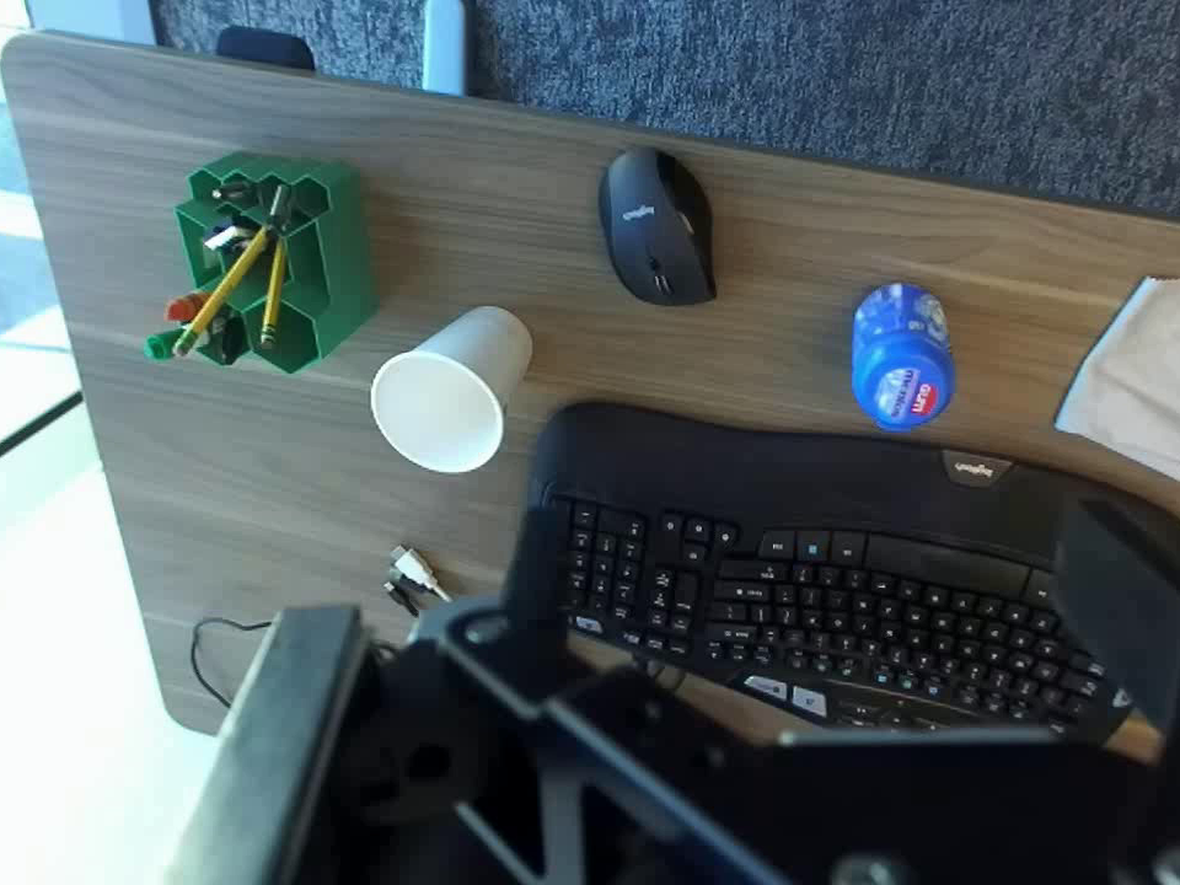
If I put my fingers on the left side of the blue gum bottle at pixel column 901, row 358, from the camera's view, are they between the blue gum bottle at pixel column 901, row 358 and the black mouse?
yes
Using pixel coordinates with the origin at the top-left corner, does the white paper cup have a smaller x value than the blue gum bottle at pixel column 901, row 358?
yes
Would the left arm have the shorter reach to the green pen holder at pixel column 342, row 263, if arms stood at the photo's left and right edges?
yes
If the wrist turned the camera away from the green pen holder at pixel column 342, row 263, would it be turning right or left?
right
